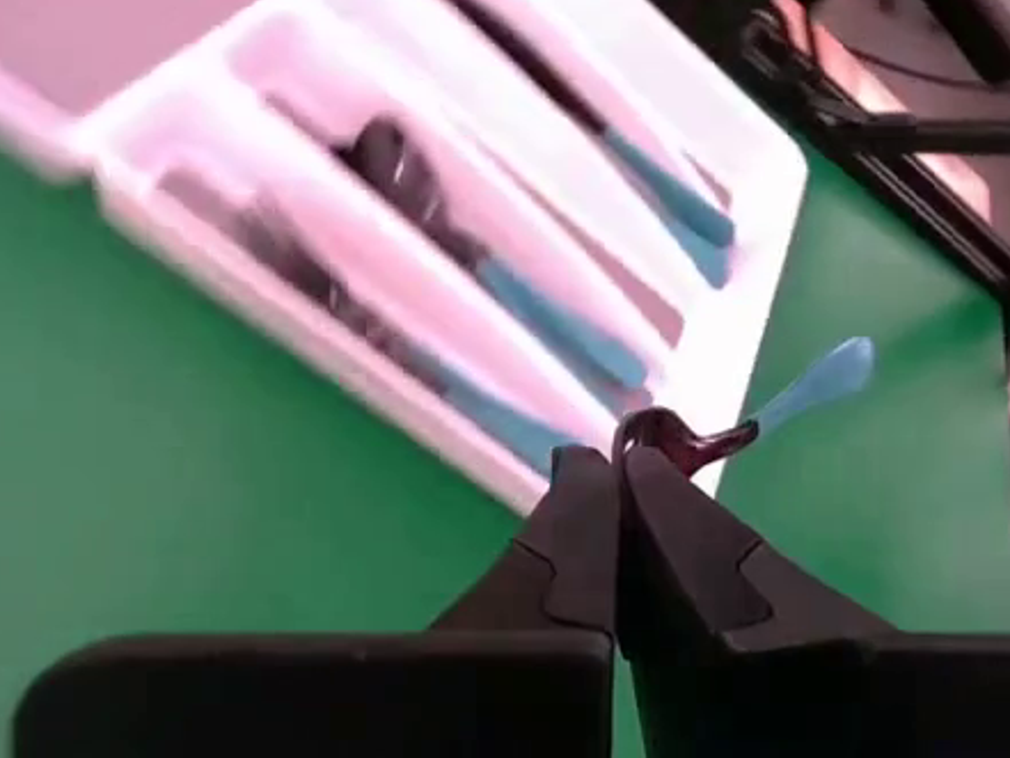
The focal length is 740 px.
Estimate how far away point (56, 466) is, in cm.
23.5
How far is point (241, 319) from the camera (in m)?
0.285
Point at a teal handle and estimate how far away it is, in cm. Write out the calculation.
Location: (566, 333)
Opposite edges: (477, 271), (644, 383)
Size in the image = √((644 − 477)² + (383 − 271)²) = 201 px
Physical size ≈ 10.0 cm
Distance from the camera = focal length × physical size ÷ size in the image = 740 × 10.0 ÷ 201 = 36.8 cm
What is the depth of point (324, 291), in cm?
29.7
